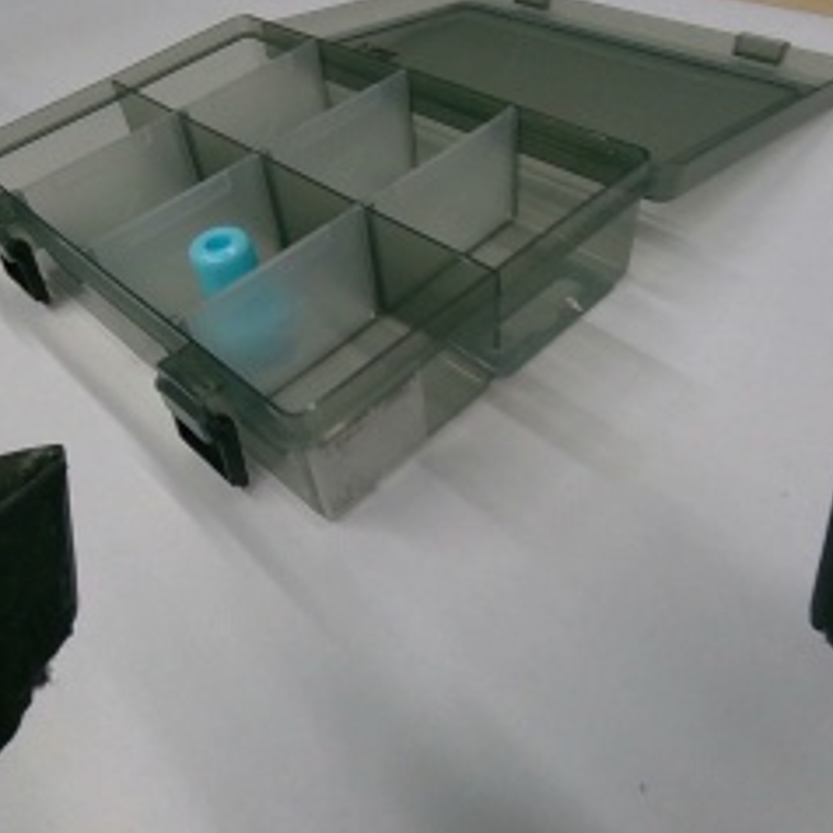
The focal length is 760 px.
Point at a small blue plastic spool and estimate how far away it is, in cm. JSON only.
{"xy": [222, 253], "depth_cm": 20.8}
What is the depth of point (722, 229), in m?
0.246
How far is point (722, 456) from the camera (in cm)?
18.7
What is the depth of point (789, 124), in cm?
26.9
